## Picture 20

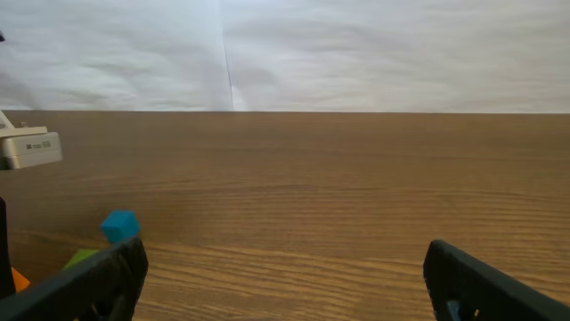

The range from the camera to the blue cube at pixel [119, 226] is 33.0 centimetres.
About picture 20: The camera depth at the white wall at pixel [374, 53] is 54.6 centimetres.
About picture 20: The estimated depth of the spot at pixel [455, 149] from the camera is 47.1 centimetres.
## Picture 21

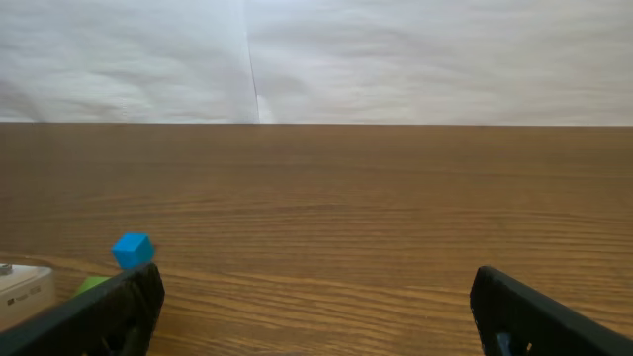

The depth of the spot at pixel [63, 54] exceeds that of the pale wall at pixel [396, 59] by 9.3 centimetres.
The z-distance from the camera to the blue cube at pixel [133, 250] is 33.0 centimetres.
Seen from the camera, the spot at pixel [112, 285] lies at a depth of 8.0 centimetres.
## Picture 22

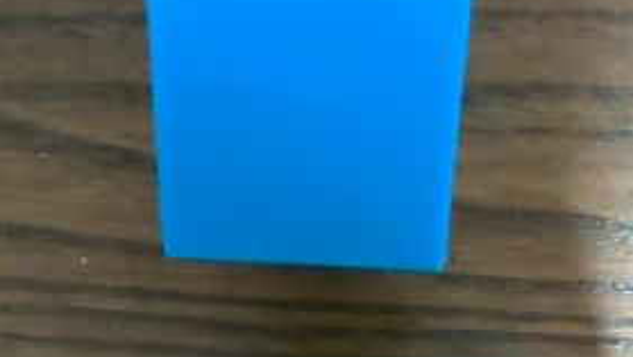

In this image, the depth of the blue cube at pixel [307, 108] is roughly 6.4 centimetres.
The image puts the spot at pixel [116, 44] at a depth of 9.0 centimetres.
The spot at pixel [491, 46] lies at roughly 8.7 centimetres from the camera.
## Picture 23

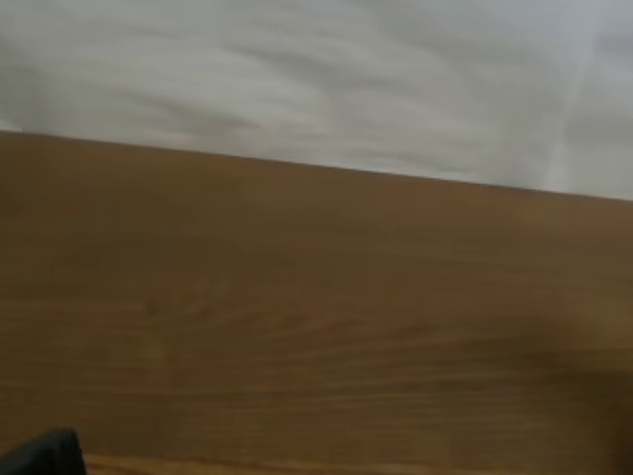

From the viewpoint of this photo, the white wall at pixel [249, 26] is 57.3 centimetres away.
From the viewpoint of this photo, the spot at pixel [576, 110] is 60.1 centimetres away.
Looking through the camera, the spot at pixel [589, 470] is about 31.3 centimetres away.
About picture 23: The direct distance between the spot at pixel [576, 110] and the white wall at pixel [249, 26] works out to 33.6 centimetres.
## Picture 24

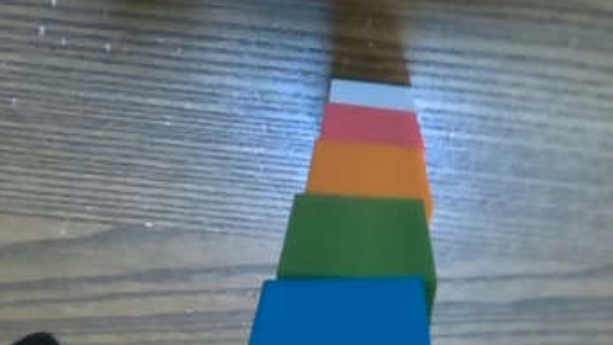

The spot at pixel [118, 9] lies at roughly 18.0 centimetres from the camera.
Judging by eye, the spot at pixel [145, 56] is 18.6 centimetres from the camera.
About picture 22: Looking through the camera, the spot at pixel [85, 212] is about 9.6 centimetres away.
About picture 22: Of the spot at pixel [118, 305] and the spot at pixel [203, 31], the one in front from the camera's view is the spot at pixel [203, 31].
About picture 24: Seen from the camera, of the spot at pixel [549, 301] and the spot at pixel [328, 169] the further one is the spot at pixel [549, 301].
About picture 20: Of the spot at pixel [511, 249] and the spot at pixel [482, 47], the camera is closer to the spot at pixel [511, 249].
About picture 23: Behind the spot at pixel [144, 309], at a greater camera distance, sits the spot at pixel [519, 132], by 21.7 centimetres.
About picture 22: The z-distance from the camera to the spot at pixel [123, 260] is 9.8 centimetres.
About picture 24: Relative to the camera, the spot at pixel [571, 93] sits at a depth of 18.0 centimetres.
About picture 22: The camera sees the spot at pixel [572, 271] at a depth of 9.4 centimetres.
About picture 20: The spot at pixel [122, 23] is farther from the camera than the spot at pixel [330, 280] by 30.6 centimetres.
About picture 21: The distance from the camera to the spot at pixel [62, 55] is 64.5 centimetres.
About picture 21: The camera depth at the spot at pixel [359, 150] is 53.5 centimetres.
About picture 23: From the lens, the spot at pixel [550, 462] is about 31.6 centimetres away.
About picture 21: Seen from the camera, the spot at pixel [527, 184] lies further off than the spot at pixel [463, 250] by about 9.2 centimetres.
